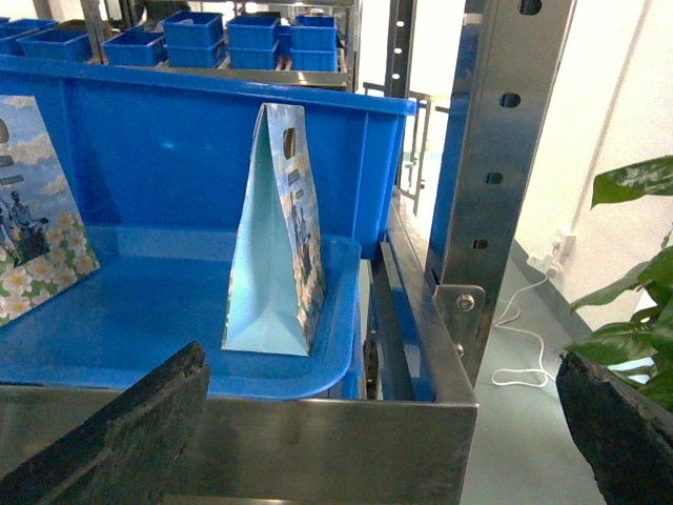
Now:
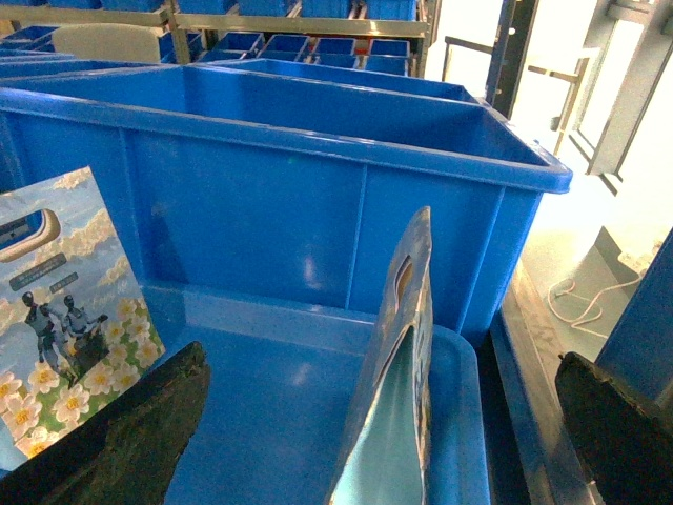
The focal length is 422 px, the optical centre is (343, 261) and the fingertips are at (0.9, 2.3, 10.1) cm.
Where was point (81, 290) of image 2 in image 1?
[26, 191]
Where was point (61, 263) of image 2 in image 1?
[9, 164]
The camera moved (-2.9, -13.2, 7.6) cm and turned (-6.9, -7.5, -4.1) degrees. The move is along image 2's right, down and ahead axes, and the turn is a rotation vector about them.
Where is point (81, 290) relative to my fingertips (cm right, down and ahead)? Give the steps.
Match in image 1: (26, 191)
Lens distortion: small
Corrected for the turn = (26, 191) rotated by (6.9, 7.5, 4.1) degrees = (105, 126)
Disparity in y = 126 - 290 = -164 px
Pixels from centre = 126 - 261 = -135 px
Depth = (focal length * move down - pixels from centre * move ahead) / disparity = (422 * (-13.2) - (-135) * 7.6) / (-164) = (-5570.4 - (-1026)) / (-164) = -4544.4 / (-164) = 27.7 cm
Right of the camera = (x - centre x) * depth / focal length = (81 - 343) * 27.7 / 422 = -17.2 cm
Down from the camera = (y - centre y) * depth / focal length = (290 - 261) * 27.7 / 422 = 1.9 cm
From the fingertips = (right, down, depth) - fingertips = (-17.2, 1.9, 27.7) - (0.9, 2.3, 10.1) = (-18.1, -0.4, 17.6) cm
Is that point where the fingertips would close? no
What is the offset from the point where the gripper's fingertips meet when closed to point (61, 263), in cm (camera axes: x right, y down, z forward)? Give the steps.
Match in image 1: (9, 164)
Lens distortion: small
Corrected for the turn = (9, 164) rotated by (6.9, 7.5, 4.1) degrees = (90, 99)
Disparity in y = 99 - 263 = -164 px
Pixels from centre = 99 - 261 = -162 px
Depth = (focal length * move down - pixels from centre * move ahead) / disparity = (422 * (-13.2) - (-162) * 7.6) / (-164) = (-5570.4 - (-1231.2)) / (-164) = -4339.2 / (-164) = 26.5 cm
Right of the camera = (x - centre x) * depth / focal length = (61 - 343) * 26.5 / 422 = -17.7 cm
Down from the camera = (y - centre y) * depth / focal length = (263 - 261) * 26.5 / 422 = 0.1 cm
From the fingertips = (right, down, depth) - fingertips = (-17.7, 0.1, 26.5) - (0.9, 2.3, 10.1) = (-18.6, -2.2, 16.4) cm
Is that point where the fingertips would close? no
